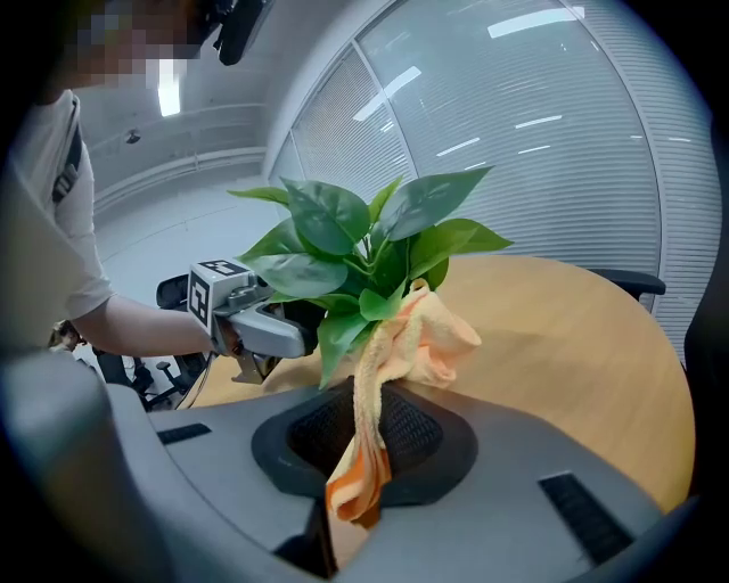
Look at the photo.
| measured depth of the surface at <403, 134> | 0.731 metres |
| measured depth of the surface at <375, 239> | 0.115 metres |
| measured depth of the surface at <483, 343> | 0.192 metres |
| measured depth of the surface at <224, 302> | 0.157 metres |
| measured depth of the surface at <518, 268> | 0.366 metres |
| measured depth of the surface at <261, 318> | 0.143 metres |
